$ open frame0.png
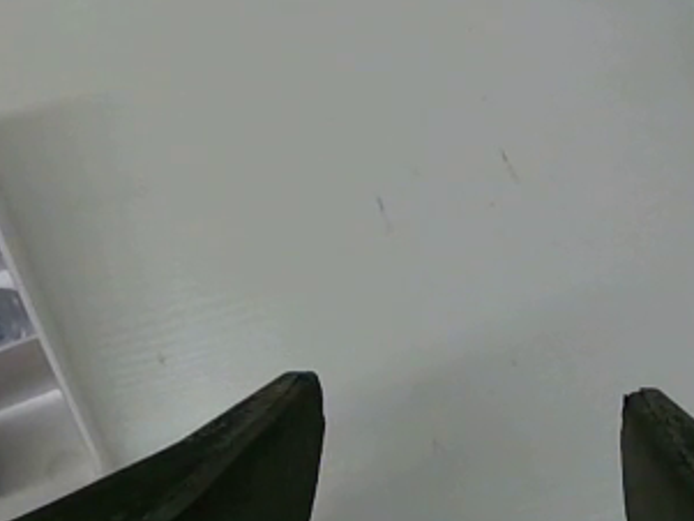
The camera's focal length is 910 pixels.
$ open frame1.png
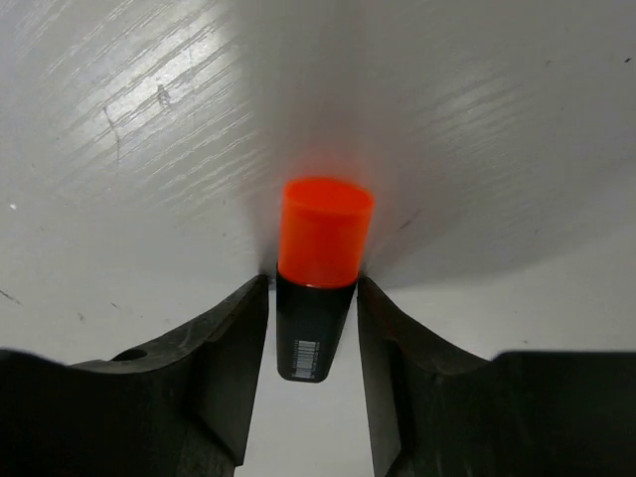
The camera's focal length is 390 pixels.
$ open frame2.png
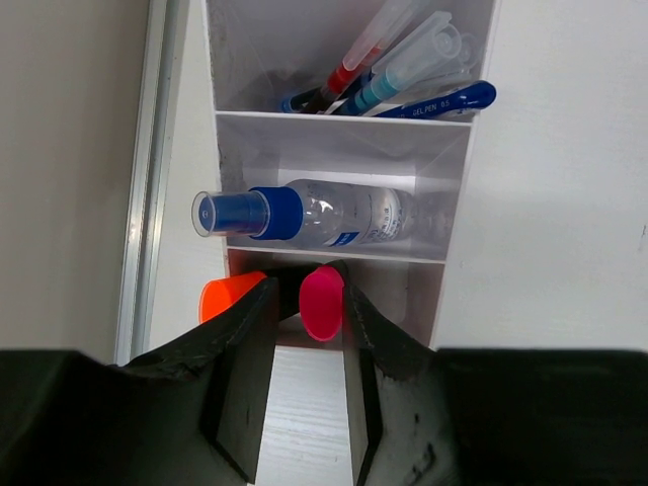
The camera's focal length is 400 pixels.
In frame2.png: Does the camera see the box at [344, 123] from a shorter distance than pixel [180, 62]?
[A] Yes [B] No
A
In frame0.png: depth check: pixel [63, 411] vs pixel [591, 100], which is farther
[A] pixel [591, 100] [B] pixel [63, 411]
A
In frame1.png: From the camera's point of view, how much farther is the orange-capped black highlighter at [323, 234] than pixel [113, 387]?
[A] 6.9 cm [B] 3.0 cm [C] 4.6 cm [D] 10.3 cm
A
